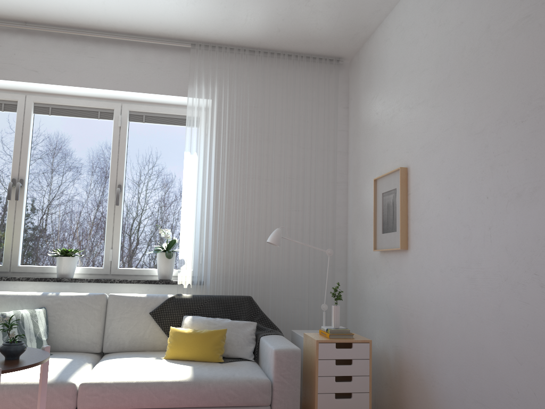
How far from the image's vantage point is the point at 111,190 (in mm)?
3941

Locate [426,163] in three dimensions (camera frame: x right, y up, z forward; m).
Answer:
(0.90, 0.29, 2.78)

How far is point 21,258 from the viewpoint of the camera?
379 cm

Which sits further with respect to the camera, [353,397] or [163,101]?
[163,101]

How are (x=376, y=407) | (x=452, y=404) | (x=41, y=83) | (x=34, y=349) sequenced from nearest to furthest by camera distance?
(x=34, y=349) < (x=452, y=404) < (x=376, y=407) < (x=41, y=83)

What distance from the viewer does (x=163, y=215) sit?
13.2 ft

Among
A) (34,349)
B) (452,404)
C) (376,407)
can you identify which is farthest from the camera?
(376,407)

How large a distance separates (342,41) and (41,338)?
3.11m

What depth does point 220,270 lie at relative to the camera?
3.74 m

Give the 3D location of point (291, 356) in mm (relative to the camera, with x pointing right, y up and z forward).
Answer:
(112, -825, 2719)

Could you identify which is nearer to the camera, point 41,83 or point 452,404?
point 452,404

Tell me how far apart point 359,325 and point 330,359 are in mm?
942

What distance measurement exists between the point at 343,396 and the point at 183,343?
108 centimetres

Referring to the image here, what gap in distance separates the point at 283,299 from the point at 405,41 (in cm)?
212

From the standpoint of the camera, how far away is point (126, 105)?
404 centimetres

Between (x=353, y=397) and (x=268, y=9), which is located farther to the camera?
(x=268, y=9)

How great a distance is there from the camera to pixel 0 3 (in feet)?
11.3

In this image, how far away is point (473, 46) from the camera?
2369 millimetres

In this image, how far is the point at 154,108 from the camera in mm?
4081

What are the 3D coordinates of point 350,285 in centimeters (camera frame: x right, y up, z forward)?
(65, -60, 392)

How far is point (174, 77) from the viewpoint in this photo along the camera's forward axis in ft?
12.9

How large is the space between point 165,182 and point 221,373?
6.22 feet

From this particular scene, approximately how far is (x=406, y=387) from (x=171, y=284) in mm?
1885
